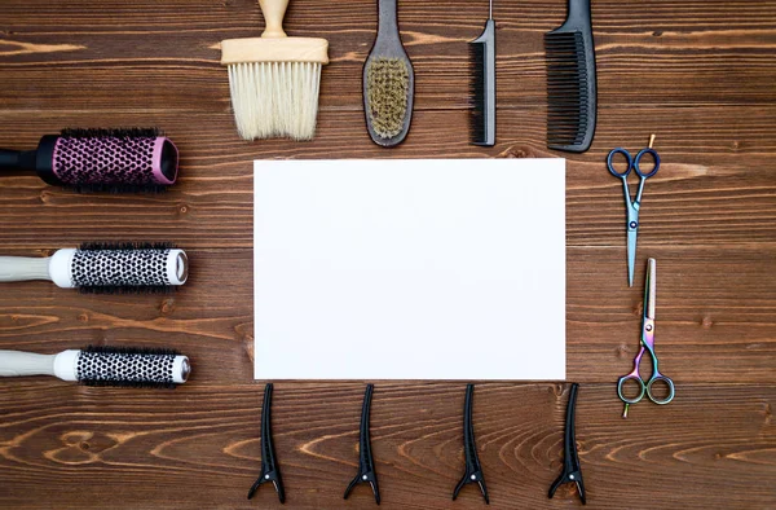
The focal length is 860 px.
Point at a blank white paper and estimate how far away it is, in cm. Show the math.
Location: (409, 268)
Endpoints: (254, 271), (564, 268)
Span in the image = √((564 - 254)² + (271 - 268)²) = 310 px
Real span ≈ 30.0 cm
Distance = focal length × real span / span in the image = 860 × 30.0 / 310 = 83.2 cm
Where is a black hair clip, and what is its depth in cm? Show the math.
Location: (268, 452)
Endpoints: (265, 386), (281, 502)
Span in the image = √((281 - 265)² + (502 - 386)²) = 117 px
Real span ≈ 11.2 cm
Distance = focal length × real span / span in the image = 860 × 11.2 / 117 = 82.3 cm
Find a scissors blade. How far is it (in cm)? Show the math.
Location: (651, 289)
Endpoints: (648, 317), (652, 259)
Span in the image = √((652 - 648)² + (317 - 259)²) = 58 px
Real span ≈ 5.5 cm
Distance = focal length × real span / span in the image = 860 × 5.5 / 58 = 81.6 cm
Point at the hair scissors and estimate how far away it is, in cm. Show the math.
Location: (647, 348)
Endpoints: (626, 417), (652, 259)
Span in the image = √((652 - 626)² + (417 - 259)²) = 160 px
Real span ≈ 15.2 cm
Distance = focal length × real span / span in the image = 860 × 15.2 / 160 = 81.7 cm
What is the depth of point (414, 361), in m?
0.829
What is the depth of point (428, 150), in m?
0.827
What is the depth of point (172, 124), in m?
0.832
